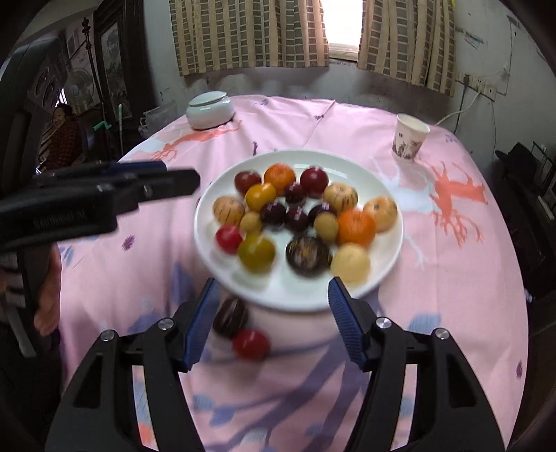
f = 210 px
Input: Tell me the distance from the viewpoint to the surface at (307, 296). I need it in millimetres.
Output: approximately 198 millimetres
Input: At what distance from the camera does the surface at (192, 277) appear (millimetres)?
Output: approximately 229 millimetres
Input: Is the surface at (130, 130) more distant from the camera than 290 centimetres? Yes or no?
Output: no
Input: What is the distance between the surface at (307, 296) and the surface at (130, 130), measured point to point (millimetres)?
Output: approximately 1778 millimetres
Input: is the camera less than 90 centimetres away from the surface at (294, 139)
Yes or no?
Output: yes
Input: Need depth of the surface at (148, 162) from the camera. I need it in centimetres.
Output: approximately 16.2 centimetres
